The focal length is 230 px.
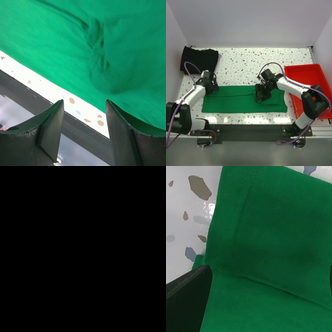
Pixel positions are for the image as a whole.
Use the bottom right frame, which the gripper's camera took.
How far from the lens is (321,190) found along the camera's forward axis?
0.16 m

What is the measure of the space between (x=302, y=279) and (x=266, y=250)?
0.122 feet

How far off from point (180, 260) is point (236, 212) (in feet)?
0.21

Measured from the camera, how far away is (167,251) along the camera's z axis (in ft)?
0.65

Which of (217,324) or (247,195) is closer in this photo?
(247,195)

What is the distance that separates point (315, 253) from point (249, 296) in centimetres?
6.5

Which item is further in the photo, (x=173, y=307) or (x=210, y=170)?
(x=210, y=170)

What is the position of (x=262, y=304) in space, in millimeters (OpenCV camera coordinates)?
(12, 46, 194)

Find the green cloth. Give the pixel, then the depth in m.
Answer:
(325, 237), 0.167 m

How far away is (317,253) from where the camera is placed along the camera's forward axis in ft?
0.56

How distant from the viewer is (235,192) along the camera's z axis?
0.17 meters

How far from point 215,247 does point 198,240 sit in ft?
0.05

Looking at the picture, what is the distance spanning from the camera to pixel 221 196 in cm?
16.7

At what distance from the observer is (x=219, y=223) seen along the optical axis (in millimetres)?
177

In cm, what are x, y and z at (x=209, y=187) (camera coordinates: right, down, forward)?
(-2.9, -4.6, 17.3)

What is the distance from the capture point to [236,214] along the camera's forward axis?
0.17 meters

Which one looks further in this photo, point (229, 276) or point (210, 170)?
point (229, 276)

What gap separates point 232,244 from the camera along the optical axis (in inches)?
7.15
